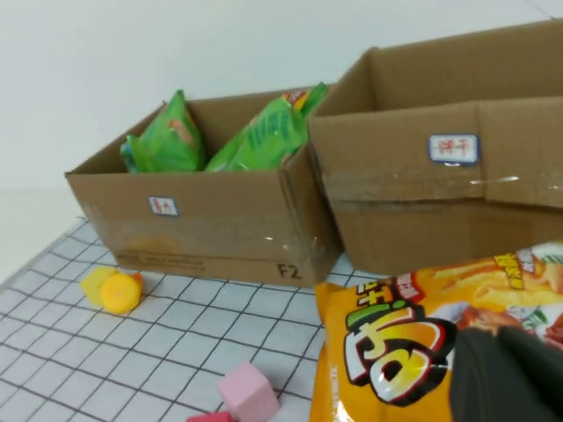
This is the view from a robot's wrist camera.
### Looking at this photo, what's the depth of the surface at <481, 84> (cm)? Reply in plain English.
The distance between the lens and the surface at <481, 84> is 55.3 cm.

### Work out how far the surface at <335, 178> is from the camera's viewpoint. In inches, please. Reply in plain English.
In this image, the depth of the surface at <335, 178> is roughly 19.5 in.

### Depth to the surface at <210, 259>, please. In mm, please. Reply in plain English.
Along the camera's viewing axis, the surface at <210, 259> is 603 mm out.

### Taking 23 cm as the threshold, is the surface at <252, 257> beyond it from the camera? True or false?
True

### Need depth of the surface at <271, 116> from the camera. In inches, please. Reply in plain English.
The distance from the camera to the surface at <271, 116> is 21.4 in.

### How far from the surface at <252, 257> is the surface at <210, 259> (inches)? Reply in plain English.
From the surface at <210, 259> to the surface at <252, 257> it is 2.3 in.

